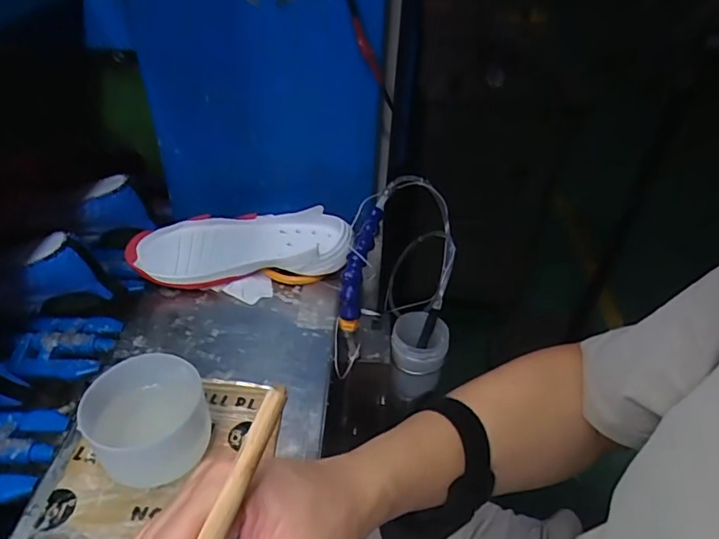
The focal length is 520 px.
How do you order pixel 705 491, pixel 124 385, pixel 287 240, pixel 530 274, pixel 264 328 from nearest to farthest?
1. pixel 705 491
2. pixel 124 385
3. pixel 264 328
4. pixel 287 240
5. pixel 530 274

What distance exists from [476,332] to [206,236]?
1068 millimetres

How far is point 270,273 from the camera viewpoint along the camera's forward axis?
663 mm

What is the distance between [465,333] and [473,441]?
1.256 metres

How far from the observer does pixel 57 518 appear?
0.415 m

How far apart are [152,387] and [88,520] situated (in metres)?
0.111

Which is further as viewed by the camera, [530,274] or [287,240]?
[530,274]

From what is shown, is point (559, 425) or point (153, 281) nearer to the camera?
point (559, 425)

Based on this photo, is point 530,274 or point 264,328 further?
point 530,274

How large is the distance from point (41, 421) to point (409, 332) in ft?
1.451

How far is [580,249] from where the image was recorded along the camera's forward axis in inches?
56.40

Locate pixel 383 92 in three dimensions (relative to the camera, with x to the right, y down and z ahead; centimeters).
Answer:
(2.9, -21.6, 62.9)

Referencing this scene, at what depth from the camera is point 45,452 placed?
0.503 metres

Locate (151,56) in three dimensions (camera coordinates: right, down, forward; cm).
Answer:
(-24.8, -25.4, 61.4)

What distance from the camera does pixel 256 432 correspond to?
0.735ft

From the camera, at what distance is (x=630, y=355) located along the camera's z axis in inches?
12.35

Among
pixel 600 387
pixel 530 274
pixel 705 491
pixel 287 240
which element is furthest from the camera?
pixel 530 274

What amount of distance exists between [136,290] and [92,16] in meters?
0.334

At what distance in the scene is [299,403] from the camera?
51.4 cm

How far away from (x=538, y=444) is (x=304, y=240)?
410mm

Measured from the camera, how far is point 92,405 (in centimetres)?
41.5

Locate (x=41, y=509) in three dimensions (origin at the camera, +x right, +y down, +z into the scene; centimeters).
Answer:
(-26.0, 19.7, 42.2)

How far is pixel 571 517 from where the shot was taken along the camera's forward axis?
497 mm
